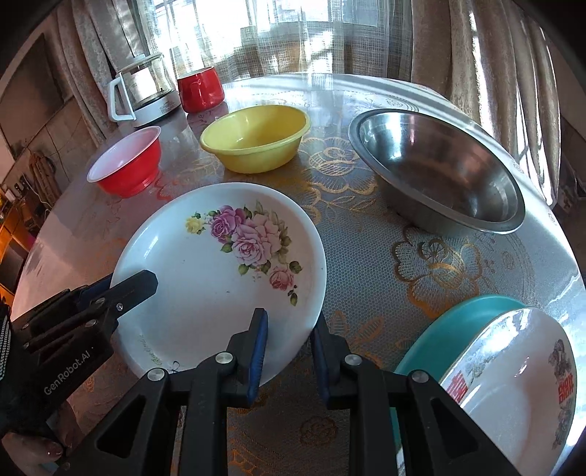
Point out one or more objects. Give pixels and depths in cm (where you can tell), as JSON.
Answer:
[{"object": "teal plate", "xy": [461, 322], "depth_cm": 11.2}, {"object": "white printed plate", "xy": [519, 366]}]

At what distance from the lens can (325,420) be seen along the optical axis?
10.1 centimetres

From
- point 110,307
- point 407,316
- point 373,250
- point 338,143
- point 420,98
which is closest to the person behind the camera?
point 110,307

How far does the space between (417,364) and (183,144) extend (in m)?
0.376

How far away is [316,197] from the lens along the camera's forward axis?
0.193 meters

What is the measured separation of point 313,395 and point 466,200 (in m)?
0.226

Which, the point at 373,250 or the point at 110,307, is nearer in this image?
the point at 110,307

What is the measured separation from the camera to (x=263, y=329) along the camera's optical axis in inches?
4.04

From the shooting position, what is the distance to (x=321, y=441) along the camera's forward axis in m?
0.094

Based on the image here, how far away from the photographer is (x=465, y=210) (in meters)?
0.170

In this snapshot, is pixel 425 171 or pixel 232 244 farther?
pixel 425 171

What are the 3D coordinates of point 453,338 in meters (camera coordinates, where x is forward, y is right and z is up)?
(0.110, 0.108, -0.054)

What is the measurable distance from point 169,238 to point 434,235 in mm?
220

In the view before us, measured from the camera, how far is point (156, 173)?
0.241 m

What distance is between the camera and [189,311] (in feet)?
0.470

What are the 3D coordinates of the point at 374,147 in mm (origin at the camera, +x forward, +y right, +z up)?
(177, 79, 98)

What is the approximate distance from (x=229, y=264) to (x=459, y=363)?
0.508 feet

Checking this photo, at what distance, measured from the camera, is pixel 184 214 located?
0.165 metres
